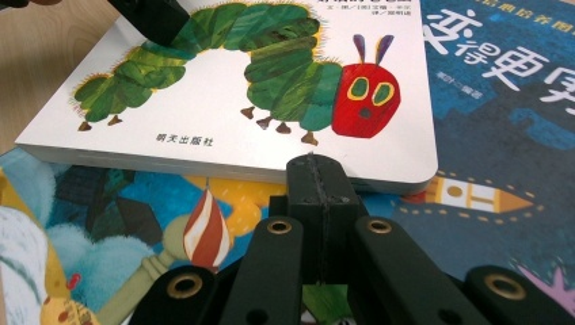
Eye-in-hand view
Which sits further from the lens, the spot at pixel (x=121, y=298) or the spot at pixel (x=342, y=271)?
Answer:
The spot at pixel (x=121, y=298)
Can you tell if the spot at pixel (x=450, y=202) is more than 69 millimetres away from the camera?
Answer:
Yep
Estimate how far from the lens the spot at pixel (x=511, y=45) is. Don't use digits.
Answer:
One hundred forty-five millimetres
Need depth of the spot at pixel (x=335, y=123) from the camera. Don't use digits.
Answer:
One hundred four millimetres
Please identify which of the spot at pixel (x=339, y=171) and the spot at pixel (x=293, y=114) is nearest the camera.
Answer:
The spot at pixel (x=339, y=171)
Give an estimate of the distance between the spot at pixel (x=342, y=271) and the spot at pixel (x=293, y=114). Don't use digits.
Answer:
Fifty-nine millimetres
